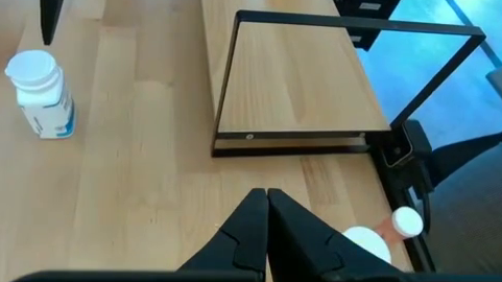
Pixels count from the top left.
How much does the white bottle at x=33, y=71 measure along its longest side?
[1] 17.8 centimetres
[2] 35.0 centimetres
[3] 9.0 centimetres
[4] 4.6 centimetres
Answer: 3
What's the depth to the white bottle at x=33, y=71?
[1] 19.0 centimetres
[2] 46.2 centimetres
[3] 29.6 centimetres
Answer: 3
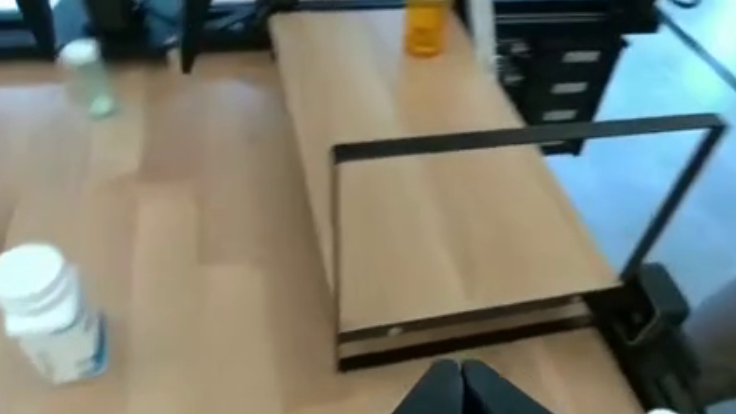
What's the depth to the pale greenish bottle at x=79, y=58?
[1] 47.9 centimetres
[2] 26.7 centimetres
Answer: 1
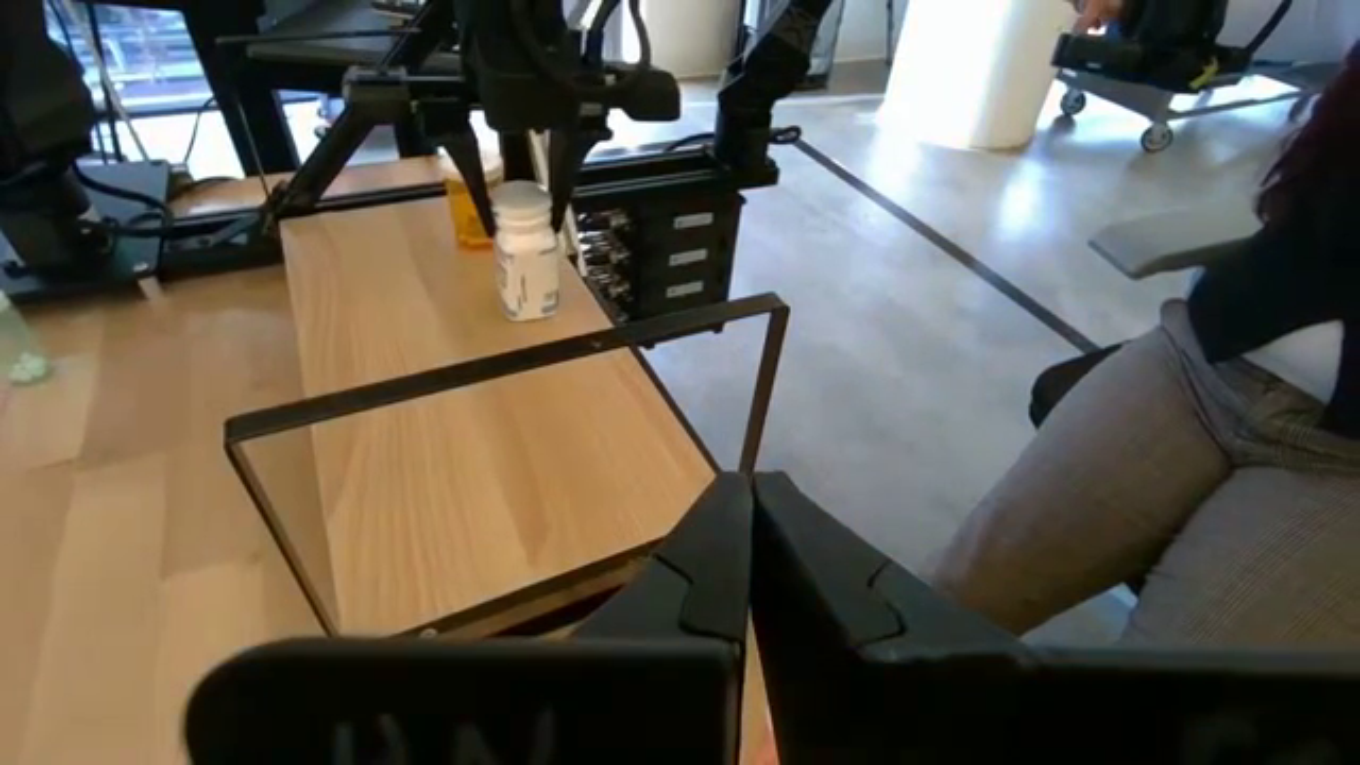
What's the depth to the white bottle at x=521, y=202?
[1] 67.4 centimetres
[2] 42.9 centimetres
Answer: 2
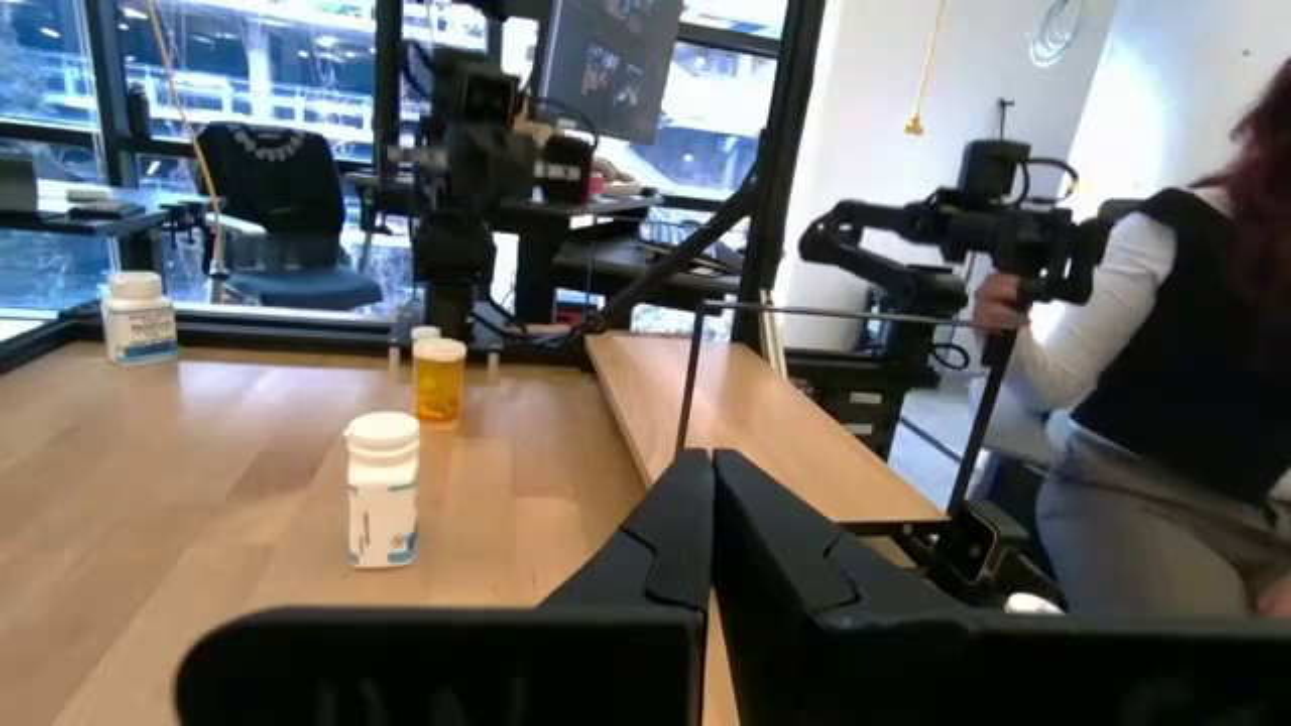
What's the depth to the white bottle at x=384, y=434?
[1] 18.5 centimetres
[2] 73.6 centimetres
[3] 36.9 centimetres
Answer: 3
